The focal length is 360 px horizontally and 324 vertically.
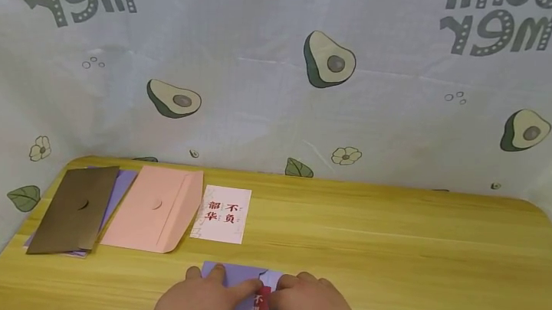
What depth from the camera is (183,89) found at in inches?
24.20

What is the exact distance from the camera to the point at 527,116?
628 mm

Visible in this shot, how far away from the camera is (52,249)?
56.0 cm

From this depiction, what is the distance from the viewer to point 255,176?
0.753 m

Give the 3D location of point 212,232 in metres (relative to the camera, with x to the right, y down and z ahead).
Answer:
(-0.113, 0.155, 0.625)

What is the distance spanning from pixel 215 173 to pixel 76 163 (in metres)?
0.289

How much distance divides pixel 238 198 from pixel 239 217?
0.050m

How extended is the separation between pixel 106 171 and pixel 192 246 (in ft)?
0.876

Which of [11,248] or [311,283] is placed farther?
[11,248]

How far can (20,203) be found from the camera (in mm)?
582

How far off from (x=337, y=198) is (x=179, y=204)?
0.312 metres

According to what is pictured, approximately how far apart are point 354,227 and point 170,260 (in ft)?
1.116

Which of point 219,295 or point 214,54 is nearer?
point 219,295

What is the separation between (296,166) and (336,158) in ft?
0.274

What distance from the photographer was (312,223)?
676mm

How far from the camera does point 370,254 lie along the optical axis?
632 mm

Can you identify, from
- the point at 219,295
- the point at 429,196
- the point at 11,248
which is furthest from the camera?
the point at 429,196

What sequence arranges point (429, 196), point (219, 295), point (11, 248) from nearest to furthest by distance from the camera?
point (219, 295), point (11, 248), point (429, 196)

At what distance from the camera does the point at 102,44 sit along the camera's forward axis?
1.849 feet

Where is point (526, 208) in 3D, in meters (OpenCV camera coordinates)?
(0.505, 0.122, 0.754)

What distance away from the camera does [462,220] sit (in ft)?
2.348

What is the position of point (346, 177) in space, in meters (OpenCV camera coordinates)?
(0.147, 0.052, 0.755)
